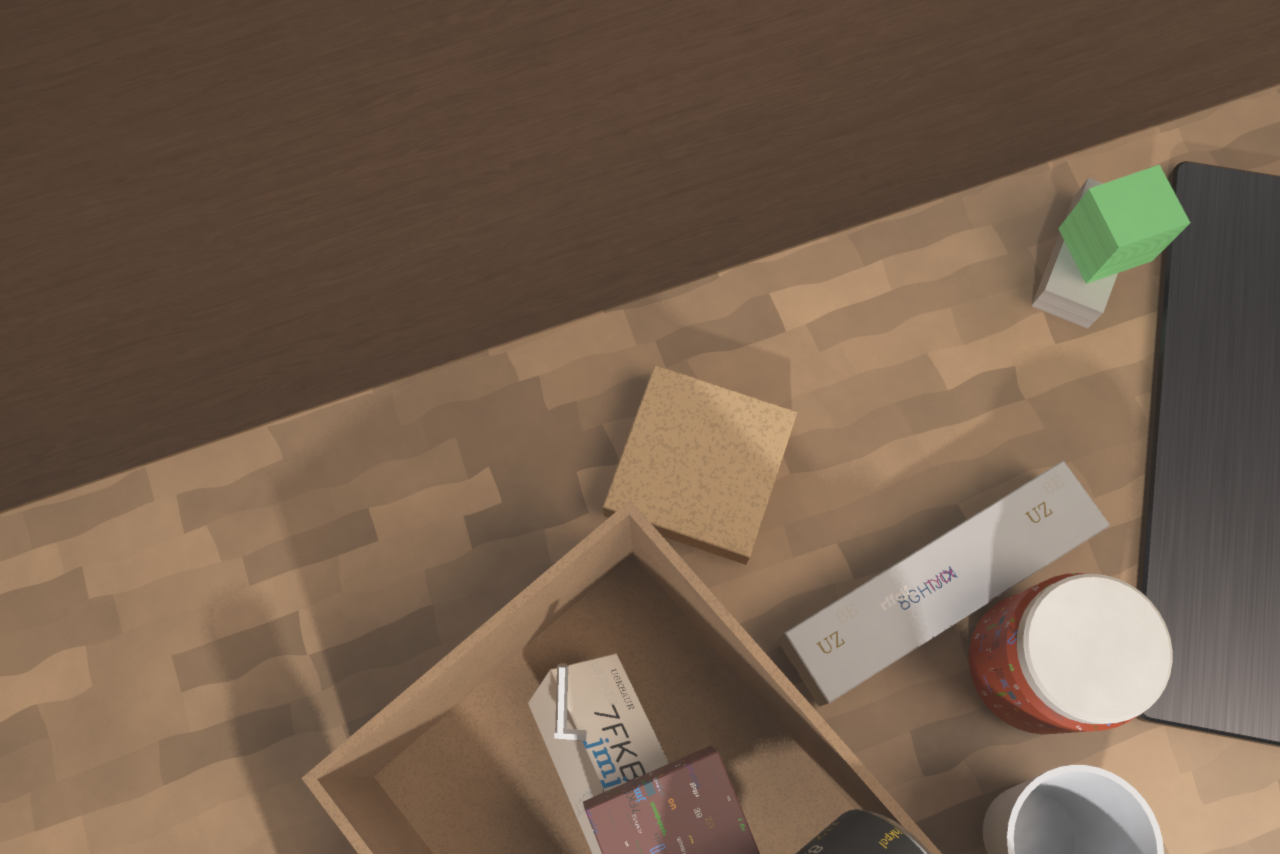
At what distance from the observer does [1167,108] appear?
180.9 cm

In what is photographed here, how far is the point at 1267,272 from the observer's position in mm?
729

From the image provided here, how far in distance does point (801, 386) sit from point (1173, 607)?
0.804 feet

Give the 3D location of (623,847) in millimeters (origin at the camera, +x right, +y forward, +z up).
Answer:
(-8, 555, -196)

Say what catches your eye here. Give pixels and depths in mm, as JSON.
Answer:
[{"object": "hex key", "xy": [562, 708], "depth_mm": 599}]

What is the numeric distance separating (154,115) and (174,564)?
52.68 inches

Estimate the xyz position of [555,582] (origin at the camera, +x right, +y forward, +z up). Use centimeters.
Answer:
(-4.2, 58.6, -7.6)

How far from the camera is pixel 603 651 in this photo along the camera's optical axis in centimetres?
68.0

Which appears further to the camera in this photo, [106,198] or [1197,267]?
[106,198]

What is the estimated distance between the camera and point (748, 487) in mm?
679

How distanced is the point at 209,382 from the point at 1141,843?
1.44m

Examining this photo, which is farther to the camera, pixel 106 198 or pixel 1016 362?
pixel 106 198

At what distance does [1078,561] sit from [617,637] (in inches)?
10.70

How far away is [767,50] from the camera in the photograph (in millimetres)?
1842

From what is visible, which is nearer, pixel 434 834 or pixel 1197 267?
pixel 434 834

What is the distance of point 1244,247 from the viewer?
734mm

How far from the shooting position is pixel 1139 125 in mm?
1801

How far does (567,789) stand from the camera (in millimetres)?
623
